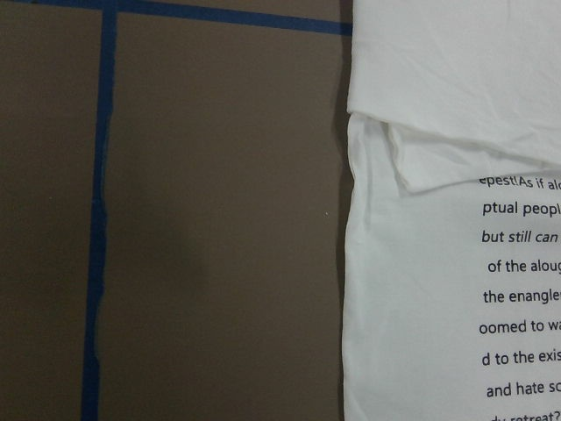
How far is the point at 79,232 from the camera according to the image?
0.257 meters

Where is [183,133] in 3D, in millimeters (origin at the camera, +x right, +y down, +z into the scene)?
(-66, -54, 276)

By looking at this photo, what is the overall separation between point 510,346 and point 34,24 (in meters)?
0.403

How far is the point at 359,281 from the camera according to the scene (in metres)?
0.287

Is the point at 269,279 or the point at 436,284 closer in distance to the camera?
the point at 269,279

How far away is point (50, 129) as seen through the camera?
0.853ft

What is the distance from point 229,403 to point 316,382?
0.196ft

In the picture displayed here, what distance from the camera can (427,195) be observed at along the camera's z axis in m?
0.302

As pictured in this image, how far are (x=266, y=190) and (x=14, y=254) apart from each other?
163 millimetres

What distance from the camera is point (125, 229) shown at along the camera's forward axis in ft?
0.861

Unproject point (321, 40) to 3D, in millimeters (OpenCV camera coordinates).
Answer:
(30, -127, 302)

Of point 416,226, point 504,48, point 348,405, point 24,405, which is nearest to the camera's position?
point 24,405

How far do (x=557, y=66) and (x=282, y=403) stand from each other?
34.5 centimetres

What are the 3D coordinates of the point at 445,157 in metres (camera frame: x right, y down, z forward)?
(0.124, -0.042, 0.307)

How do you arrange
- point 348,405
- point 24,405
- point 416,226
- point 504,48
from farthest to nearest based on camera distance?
point 504,48, point 416,226, point 348,405, point 24,405

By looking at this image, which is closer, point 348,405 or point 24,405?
point 24,405

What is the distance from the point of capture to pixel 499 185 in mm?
315

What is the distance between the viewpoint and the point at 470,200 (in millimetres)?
309

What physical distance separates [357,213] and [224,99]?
0.123m

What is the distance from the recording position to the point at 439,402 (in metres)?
0.290

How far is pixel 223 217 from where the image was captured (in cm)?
27.6

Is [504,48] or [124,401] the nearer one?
[124,401]

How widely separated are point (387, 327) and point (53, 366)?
0.217 metres
